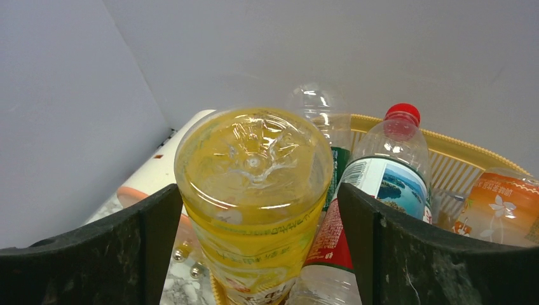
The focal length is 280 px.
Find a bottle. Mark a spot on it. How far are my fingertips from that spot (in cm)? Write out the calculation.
Where the fingertips would meet: pixel (258, 188), depth: about 14.9 cm
Bottle: pixel (253, 168), depth: about 11.9 cm
Ahead = object depth - fingertip depth = 11.9 - 14.9 = -3.0 cm
Right of the fingertips: about -0.1 cm
Down from the fingertips: about -1.2 cm
Distance = sqrt(ahead^2 + right^2 + down^2) = sqrt((-3.0)^2 + (-0.1)^2 + (-1.2)^2) = 3.2 cm
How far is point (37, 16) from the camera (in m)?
0.455
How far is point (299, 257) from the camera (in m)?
0.140
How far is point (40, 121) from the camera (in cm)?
50.2
